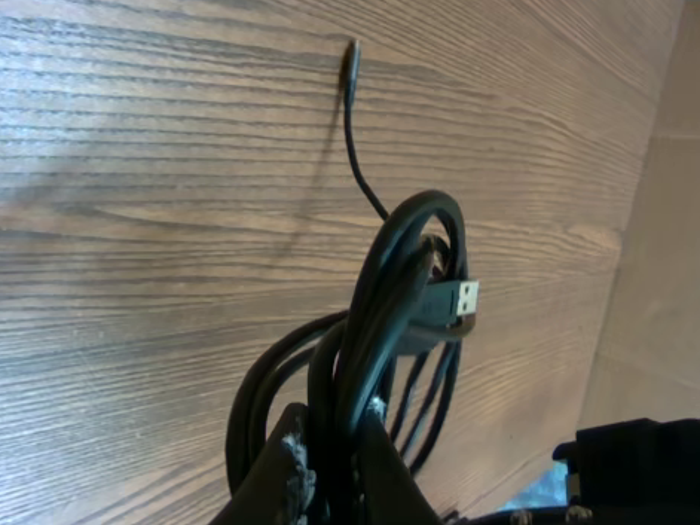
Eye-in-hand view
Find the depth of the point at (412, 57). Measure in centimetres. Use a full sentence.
In this image, the depth of the point at (412, 57) is roughly 36.4 centimetres.
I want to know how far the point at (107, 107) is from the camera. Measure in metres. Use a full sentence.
The point at (107, 107) appears at a camera distance of 0.226 metres.
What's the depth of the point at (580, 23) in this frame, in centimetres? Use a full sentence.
The depth of the point at (580, 23) is 54.0 centimetres.
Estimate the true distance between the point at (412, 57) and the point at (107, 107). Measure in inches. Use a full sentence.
Taking depth into account, the point at (412, 57) and the point at (107, 107) are 9.0 inches apart.
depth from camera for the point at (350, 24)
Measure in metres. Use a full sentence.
The camera sees the point at (350, 24) at a depth of 0.316 metres.
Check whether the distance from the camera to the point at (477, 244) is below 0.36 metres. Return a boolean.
False
